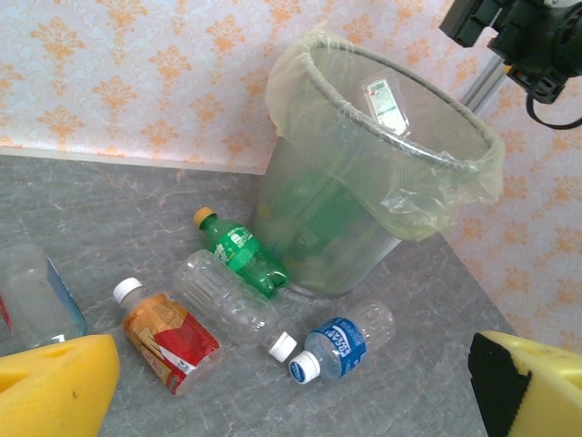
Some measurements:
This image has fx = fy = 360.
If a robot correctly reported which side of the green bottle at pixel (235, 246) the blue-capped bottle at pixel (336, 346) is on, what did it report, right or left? right
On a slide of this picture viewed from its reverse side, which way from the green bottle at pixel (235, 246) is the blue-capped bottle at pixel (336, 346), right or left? left
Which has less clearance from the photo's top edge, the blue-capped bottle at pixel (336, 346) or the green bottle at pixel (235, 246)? the green bottle
